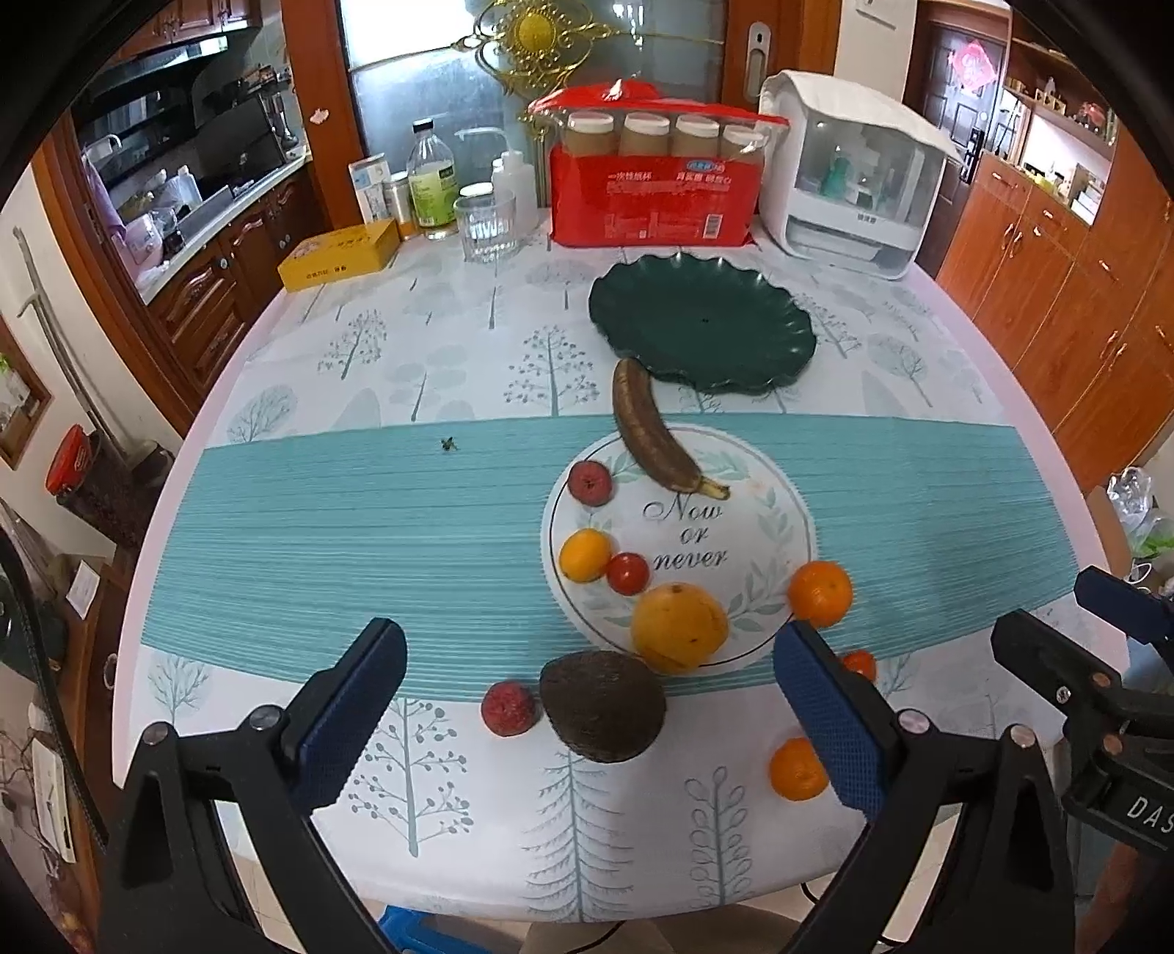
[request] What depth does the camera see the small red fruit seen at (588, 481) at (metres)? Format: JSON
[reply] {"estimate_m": 0.311}
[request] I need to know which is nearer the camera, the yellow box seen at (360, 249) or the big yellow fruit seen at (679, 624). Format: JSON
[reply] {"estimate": "big yellow fruit"}
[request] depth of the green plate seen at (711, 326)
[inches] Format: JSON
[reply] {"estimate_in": 17.3}
